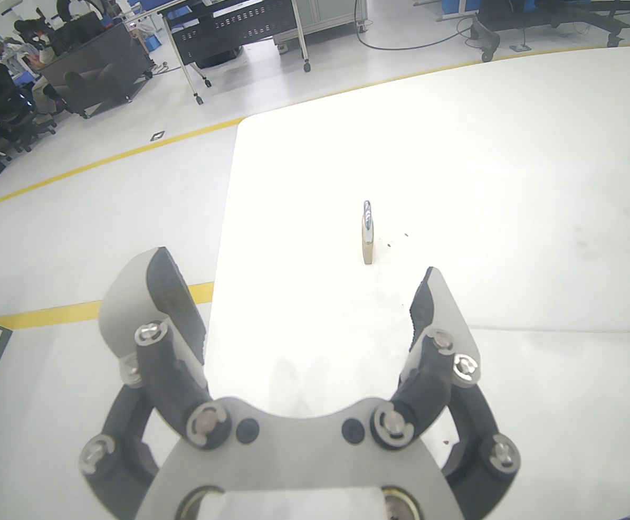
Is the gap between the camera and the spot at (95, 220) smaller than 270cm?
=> yes
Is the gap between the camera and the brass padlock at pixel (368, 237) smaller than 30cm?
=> yes
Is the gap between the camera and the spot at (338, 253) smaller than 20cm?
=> no
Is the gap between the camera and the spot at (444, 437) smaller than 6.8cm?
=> no
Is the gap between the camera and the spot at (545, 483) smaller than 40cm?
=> yes
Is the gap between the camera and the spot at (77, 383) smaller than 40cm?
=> no
